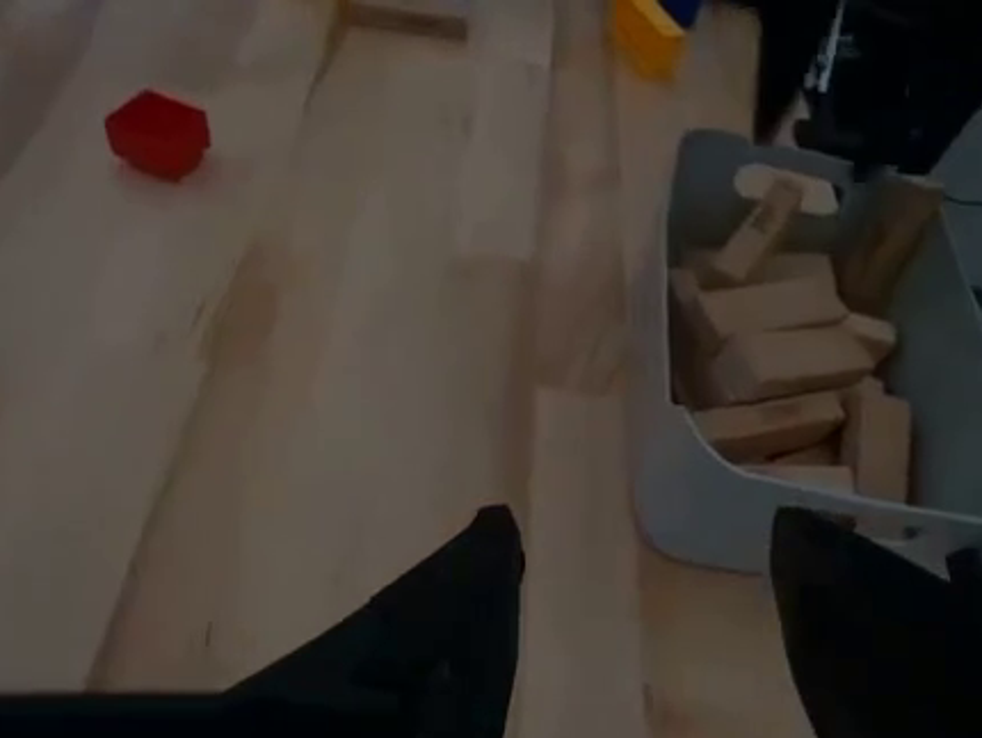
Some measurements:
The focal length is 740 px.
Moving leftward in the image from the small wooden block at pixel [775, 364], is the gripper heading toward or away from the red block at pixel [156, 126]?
toward

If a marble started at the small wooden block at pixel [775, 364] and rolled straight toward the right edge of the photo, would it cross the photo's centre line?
no

